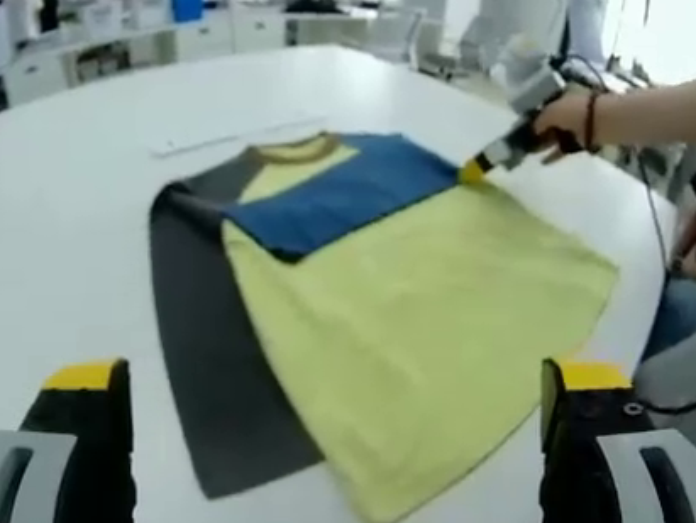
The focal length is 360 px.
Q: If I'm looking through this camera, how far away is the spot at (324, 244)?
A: 0.331 m
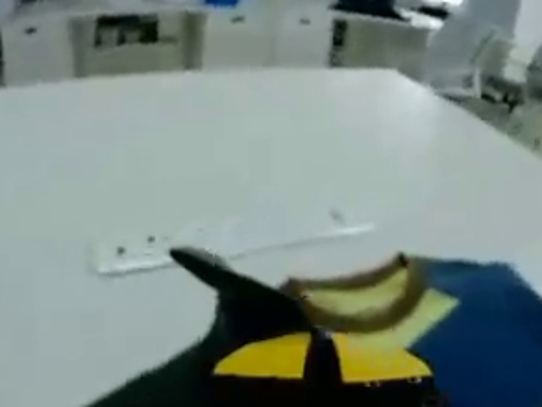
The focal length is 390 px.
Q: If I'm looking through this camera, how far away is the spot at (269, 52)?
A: 2.077 m
